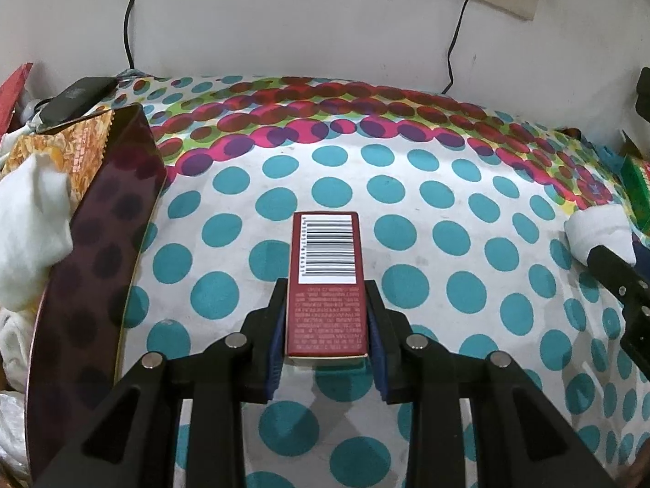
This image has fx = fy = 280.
Q1. Do you think the small dark red box at (x=326, y=284) or the dotted tablecloth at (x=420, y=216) is closer to the camera?
A1. small dark red box

Q2. Estimate the small dark red box at (x=326, y=284)'s real width, not how big it looks in the image. (in cm)
A2. 2.7

Q3. For this image, determine the depth of the tall maroon box at (x=94, y=261). (in cm)
A3. 9.2

